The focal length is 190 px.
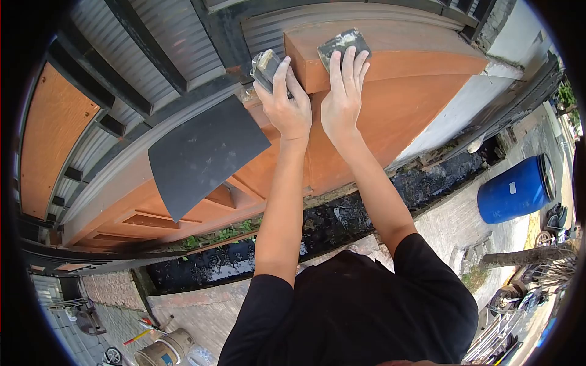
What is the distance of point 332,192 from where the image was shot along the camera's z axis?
62.57 inches

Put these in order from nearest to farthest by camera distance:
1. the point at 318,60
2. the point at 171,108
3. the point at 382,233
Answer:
1. the point at 318,60
2. the point at 171,108
3. the point at 382,233

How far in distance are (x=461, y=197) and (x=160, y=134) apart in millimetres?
2085

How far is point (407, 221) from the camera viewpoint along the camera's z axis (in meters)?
0.36

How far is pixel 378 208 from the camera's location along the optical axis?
36.8 cm

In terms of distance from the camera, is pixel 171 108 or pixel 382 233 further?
pixel 382 233

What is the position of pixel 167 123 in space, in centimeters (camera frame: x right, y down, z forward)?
(-31.1, -14.0, 34.0)

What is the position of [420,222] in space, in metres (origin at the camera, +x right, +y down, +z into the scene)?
(1.036, 0.340, 1.358)

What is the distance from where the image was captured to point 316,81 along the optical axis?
0.29 m

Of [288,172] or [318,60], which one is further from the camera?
[288,172]

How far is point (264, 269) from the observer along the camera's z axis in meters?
0.31

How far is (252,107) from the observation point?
370 millimetres

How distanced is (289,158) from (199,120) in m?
0.24

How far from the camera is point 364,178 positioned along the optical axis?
36.5 centimetres

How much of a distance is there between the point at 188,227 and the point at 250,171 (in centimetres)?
77.6

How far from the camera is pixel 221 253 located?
168.8 cm

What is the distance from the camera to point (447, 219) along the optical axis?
131.0 cm

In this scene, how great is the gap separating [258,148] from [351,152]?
0.18m

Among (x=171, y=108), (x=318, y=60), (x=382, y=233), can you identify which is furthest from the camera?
(x=382, y=233)

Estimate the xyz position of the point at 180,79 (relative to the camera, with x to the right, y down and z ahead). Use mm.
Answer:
(-227, -196, 262)

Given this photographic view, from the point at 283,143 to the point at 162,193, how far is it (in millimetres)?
301

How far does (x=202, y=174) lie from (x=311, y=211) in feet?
4.87
